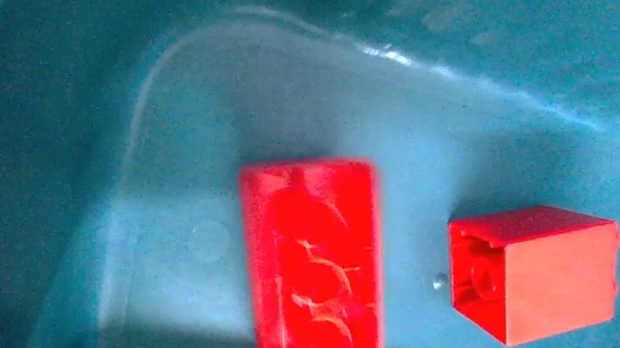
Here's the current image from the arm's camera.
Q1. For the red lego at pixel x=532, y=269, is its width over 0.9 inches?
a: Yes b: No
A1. a

